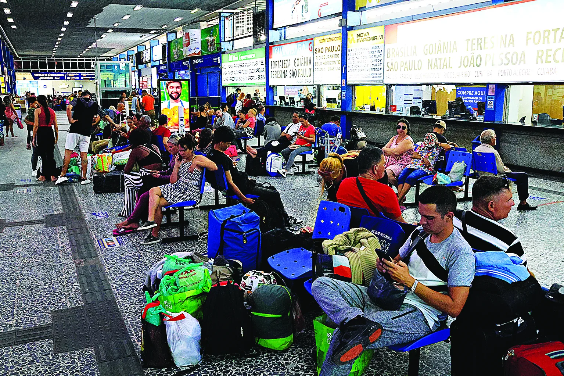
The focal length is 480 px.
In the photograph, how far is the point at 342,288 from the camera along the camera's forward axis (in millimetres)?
2691

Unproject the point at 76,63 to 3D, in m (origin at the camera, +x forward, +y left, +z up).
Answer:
(60.84, 26.12, 15.89)

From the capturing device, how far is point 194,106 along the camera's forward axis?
15.4 m

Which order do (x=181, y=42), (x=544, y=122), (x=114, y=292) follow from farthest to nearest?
(x=181, y=42) > (x=544, y=122) > (x=114, y=292)

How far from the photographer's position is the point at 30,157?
12.7m

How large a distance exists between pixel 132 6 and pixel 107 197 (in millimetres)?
17728

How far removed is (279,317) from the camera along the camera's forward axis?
3.02 m

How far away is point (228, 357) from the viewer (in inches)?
119

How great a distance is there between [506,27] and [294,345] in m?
8.78

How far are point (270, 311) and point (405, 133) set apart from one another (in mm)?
4402

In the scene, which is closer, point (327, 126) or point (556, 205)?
point (556, 205)

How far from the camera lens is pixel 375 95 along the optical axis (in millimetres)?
16188

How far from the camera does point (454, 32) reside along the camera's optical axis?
1066cm

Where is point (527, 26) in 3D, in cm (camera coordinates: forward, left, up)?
(909, -466, 307)

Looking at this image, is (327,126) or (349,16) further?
(349,16)

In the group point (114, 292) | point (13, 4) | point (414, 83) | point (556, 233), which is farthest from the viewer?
point (13, 4)

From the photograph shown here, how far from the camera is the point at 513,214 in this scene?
251 inches

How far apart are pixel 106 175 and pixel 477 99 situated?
9.53 metres

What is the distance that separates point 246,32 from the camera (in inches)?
809

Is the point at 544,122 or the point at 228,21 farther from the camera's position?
the point at 228,21

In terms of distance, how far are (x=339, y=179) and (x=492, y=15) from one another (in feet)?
23.6

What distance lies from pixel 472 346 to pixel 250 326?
131cm

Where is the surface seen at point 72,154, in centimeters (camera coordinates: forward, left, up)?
(941, 412, 66)
